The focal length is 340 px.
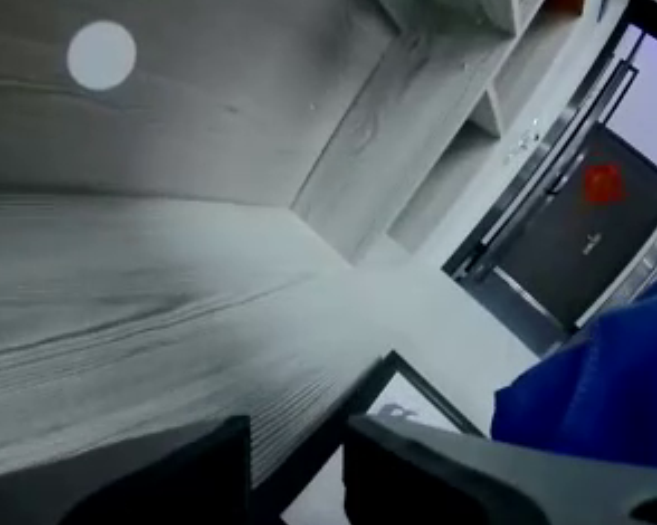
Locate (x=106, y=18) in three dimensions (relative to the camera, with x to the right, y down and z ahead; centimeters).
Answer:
(-14.6, -16.5, 16.9)

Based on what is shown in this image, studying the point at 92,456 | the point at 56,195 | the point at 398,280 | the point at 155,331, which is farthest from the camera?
the point at 398,280

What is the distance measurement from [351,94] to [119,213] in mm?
309

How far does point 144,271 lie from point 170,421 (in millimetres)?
113

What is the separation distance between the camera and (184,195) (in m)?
0.32

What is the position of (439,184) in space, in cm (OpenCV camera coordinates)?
(20.9, -14.7, 61.6)

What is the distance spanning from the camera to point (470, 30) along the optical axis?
0.33 meters

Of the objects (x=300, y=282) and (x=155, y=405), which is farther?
(x=300, y=282)

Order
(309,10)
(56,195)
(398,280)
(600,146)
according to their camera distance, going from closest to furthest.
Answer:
(56,195) < (309,10) < (398,280) < (600,146)

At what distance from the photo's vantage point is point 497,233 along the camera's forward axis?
121.56 inches

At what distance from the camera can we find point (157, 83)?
0.750 feet

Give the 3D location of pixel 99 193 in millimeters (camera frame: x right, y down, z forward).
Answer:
(-196, -60, 250)

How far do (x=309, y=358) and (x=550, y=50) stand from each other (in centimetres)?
65.3

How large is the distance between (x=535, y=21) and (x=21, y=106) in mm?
744

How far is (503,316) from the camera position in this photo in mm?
3458

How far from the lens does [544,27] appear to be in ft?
1.58

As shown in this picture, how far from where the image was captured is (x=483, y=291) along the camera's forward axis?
11.613 feet

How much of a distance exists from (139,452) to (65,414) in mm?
86

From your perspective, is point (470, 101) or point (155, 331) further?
point (470, 101)

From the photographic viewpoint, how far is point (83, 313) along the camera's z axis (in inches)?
6.18

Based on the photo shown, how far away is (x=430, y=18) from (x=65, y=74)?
385 millimetres

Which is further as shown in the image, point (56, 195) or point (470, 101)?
point (470, 101)

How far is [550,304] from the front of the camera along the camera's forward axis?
3030 mm
